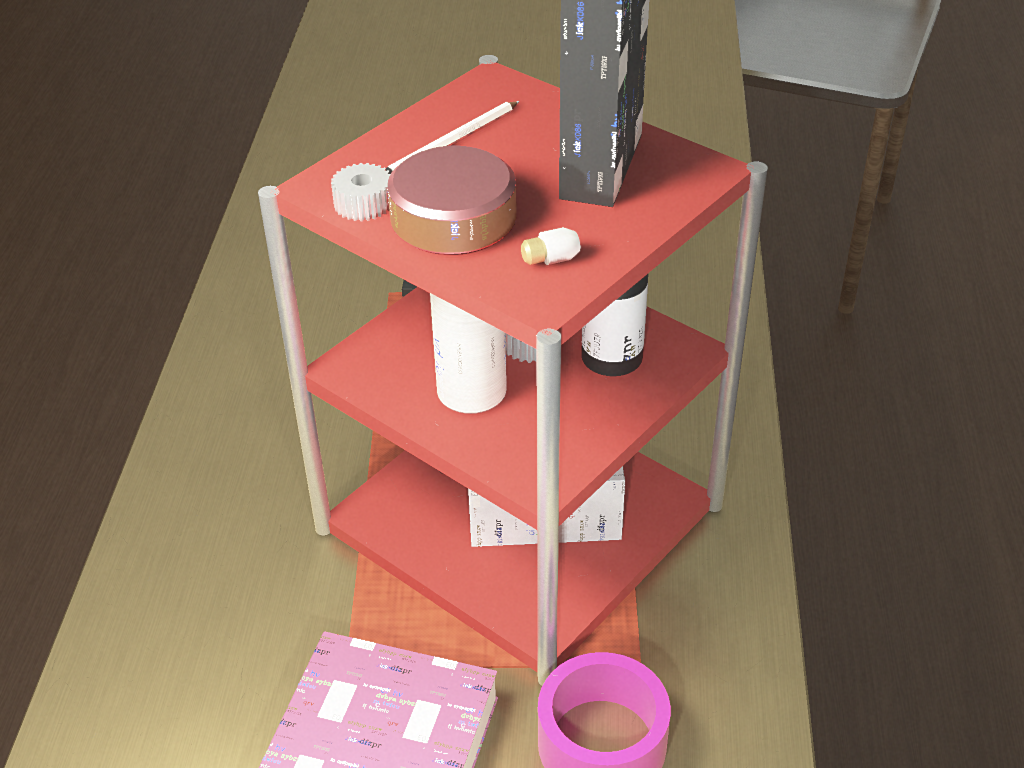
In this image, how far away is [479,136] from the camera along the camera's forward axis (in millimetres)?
987

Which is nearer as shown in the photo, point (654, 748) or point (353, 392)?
point (654, 748)

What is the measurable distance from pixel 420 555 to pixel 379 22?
3.242 ft

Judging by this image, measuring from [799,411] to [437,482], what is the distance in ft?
4.072

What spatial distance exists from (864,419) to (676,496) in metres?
1.198

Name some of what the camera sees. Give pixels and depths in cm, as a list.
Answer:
- can [452, 200]: 86.6 cm

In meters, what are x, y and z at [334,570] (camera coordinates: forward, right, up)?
(1.145, -0.151, -0.159)

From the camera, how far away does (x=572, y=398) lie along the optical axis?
3.363ft

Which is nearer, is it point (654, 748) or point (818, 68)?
point (654, 748)

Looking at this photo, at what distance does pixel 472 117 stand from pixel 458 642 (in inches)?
16.36

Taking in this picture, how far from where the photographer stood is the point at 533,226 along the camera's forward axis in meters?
0.903

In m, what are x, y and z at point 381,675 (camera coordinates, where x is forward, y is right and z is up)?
(1.023, -0.099, -0.222)

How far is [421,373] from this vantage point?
3.440 feet

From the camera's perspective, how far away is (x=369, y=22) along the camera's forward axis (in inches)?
73.68

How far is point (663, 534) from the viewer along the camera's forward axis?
3.758 ft

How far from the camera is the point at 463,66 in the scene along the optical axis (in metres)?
1.777

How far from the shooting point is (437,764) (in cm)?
96.5
